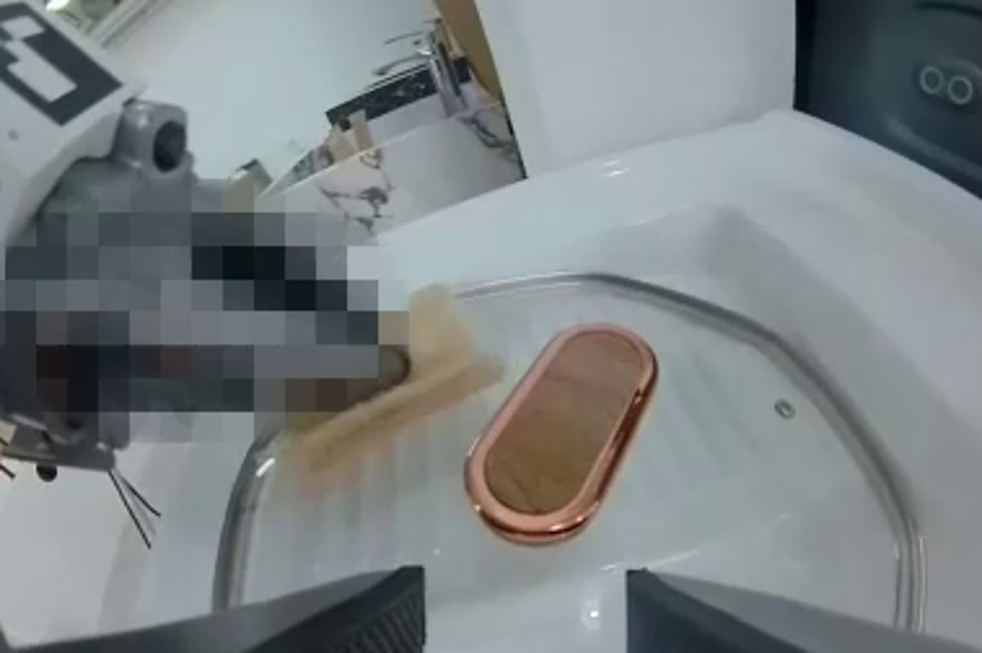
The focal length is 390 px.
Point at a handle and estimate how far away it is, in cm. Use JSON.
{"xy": [563, 431], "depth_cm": 10.3}
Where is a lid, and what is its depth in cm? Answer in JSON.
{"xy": [801, 459], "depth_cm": 16.6}
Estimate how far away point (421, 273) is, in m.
0.259
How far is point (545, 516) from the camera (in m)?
0.090
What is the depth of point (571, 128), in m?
0.278
